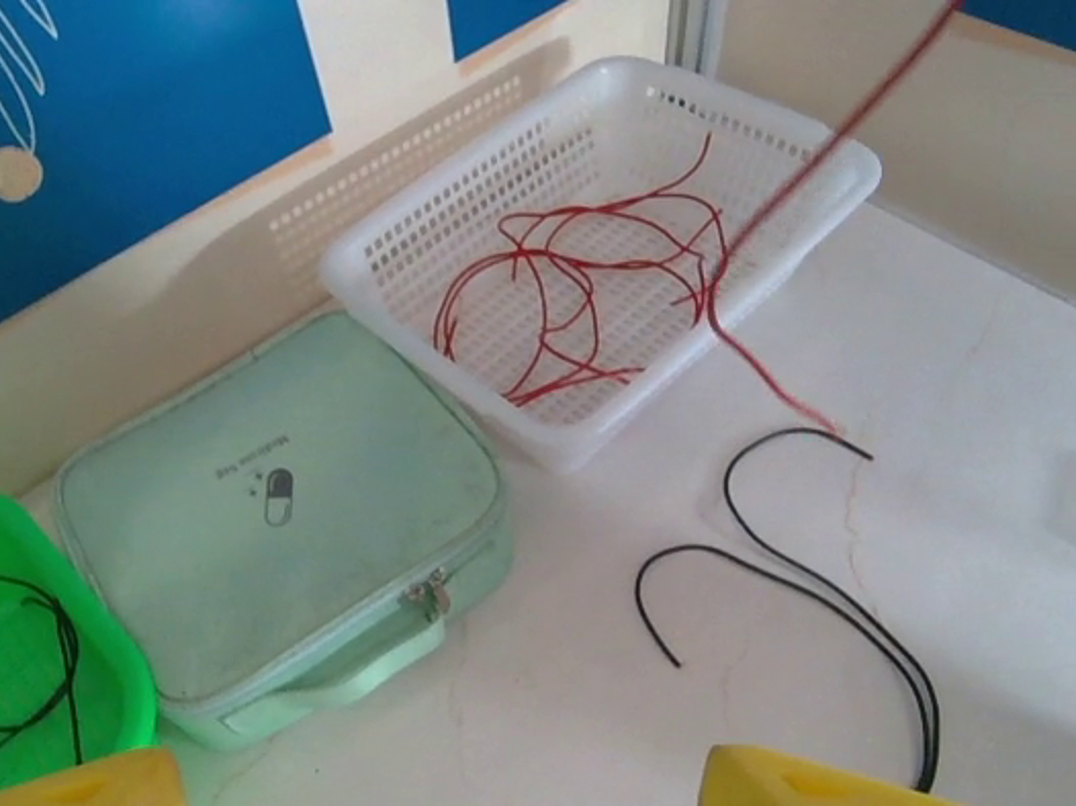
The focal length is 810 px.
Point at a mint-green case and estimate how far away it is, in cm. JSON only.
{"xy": [291, 526], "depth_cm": 49.6}
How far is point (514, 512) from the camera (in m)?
0.574
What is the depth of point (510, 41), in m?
0.693
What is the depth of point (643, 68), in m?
0.662
